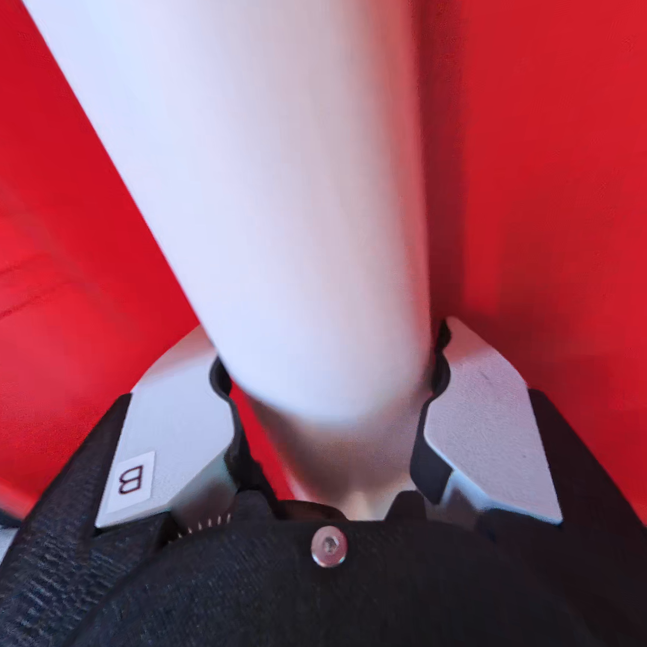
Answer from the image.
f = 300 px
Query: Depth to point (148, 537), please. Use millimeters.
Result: 53 mm
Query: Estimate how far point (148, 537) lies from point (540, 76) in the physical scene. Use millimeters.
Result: 154 mm
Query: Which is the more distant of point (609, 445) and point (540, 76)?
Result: point (609, 445)
